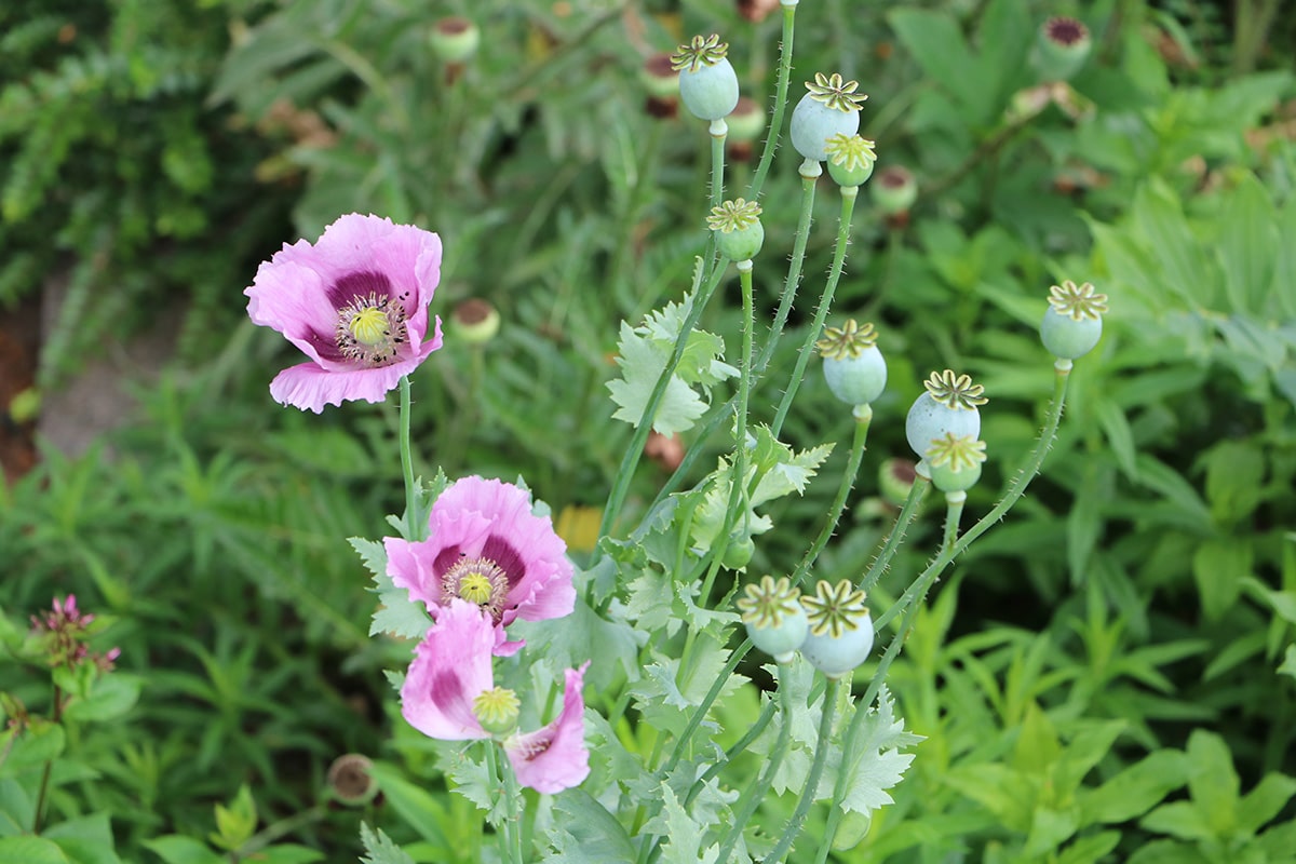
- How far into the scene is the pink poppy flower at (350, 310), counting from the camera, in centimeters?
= 95.2
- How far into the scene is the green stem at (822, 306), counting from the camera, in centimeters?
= 89.1
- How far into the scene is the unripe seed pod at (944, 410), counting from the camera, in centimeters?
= 86.6
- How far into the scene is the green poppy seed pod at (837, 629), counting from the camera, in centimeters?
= 81.2
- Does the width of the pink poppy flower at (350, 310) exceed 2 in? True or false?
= True.
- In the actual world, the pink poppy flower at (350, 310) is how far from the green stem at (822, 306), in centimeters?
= 21.4
